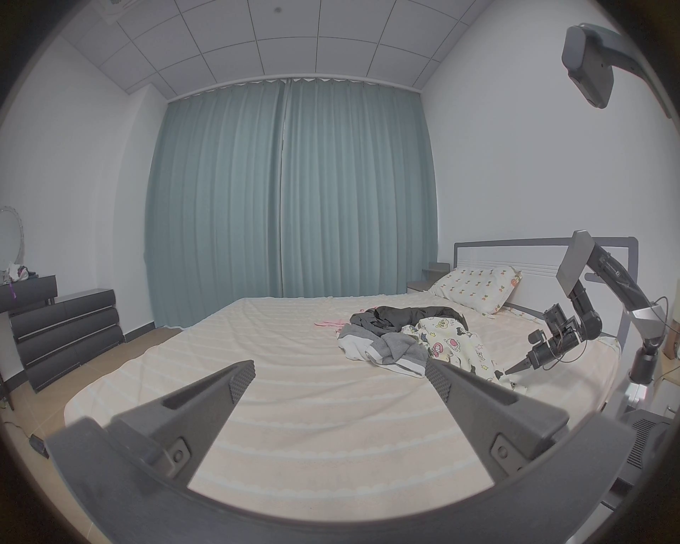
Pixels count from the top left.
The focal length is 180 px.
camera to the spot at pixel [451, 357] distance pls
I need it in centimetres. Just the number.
49
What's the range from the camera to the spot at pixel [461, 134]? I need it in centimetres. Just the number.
126
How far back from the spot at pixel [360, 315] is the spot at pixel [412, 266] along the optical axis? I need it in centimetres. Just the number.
110
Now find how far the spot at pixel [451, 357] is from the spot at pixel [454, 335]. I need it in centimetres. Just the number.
8
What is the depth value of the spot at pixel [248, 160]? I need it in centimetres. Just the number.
155
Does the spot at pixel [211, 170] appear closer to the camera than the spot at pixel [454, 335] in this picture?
nope
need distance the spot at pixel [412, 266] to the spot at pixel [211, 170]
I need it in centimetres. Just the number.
237
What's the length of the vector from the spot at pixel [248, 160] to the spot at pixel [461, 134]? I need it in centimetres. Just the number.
208
